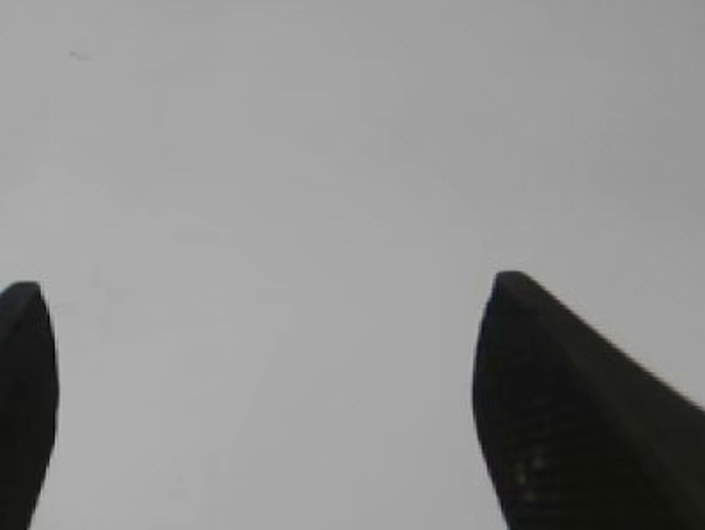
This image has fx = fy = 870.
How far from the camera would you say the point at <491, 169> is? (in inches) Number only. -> 16.8
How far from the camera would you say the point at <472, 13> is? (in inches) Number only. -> 19.0
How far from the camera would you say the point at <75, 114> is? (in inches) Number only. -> 16.8
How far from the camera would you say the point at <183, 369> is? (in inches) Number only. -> 14.3
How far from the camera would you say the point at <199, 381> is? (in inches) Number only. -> 14.2
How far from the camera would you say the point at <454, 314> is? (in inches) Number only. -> 15.2
